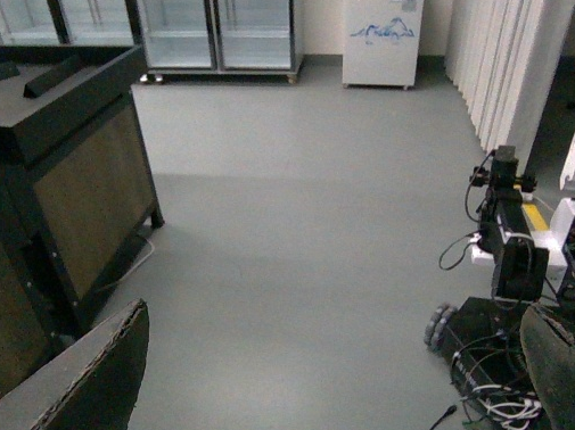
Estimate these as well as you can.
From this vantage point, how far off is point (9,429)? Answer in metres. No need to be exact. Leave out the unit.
0.06
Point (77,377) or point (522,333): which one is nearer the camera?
point (77,377)
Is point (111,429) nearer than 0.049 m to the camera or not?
no
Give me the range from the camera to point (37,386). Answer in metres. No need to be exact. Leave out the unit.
0.07
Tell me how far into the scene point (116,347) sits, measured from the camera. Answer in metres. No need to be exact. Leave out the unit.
0.08
